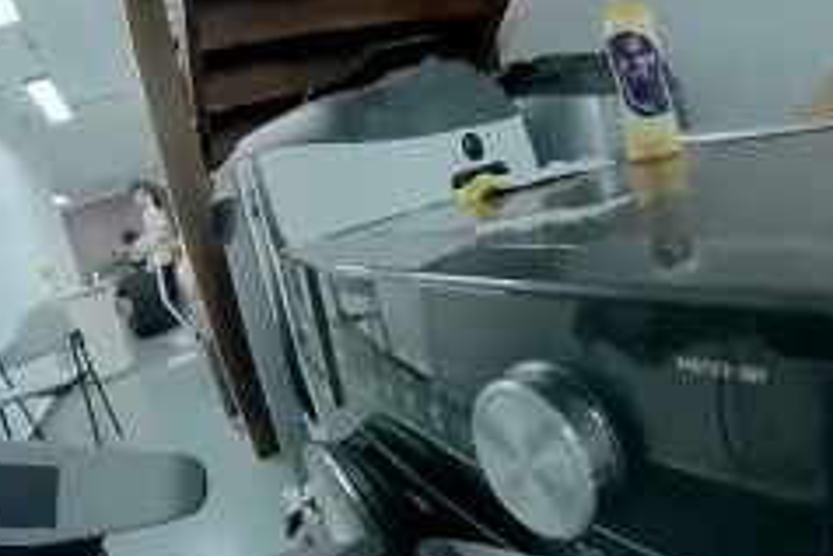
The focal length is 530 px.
Before the grasp: does the knob at (551, 445) fit within a 11 cm grip aperture? Reply YES or NO. YES
Determine whether the knob at (551, 445) or the bottle at (635, 71) is closer to the camera. The knob
The bottle at (635, 71) is how far from the knob at (551, 445)? 52.6 cm
